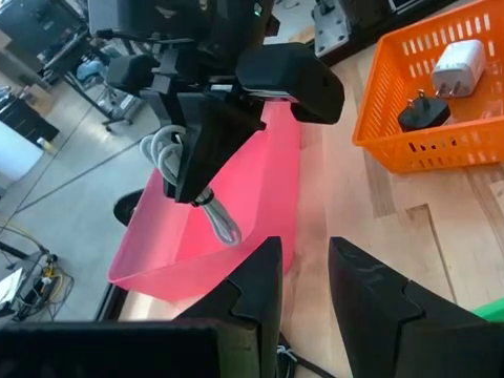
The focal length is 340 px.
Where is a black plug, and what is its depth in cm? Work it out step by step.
Pixel: (419, 110)
Edges: (399, 114), (447, 105)
Size in the image = sqrt((447 - 399)^2 + (114 - 105)^2) = 49 px
Physical size ≈ 3.6 cm
Distance from the camera = focal length * physical size / size in the image = 340 * 3.6 / 49 = 25.0 cm
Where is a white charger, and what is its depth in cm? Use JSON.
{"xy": [458, 65], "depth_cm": 28.4}
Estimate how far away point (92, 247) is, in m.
2.537
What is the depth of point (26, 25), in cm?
311.6
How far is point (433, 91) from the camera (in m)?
0.333
